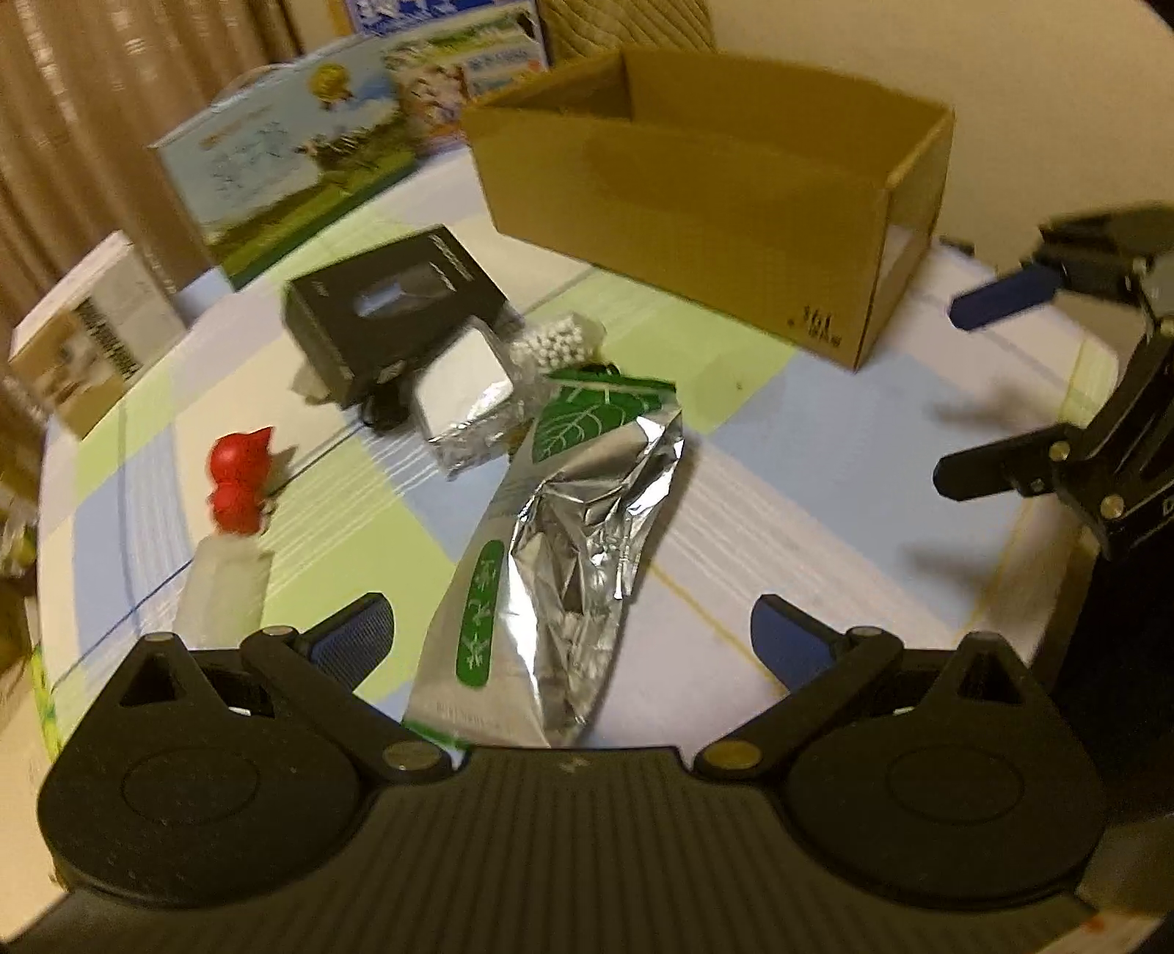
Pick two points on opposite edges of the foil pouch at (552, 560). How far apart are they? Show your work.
Physical span ~ 7.4 cm
Edges: (473, 535), (633, 587)
Span in the image = sqrt((633 - 473)**2 + (587 - 535)**2) = 168 px
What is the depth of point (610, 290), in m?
0.389
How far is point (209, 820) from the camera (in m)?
0.040
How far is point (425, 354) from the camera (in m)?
0.322
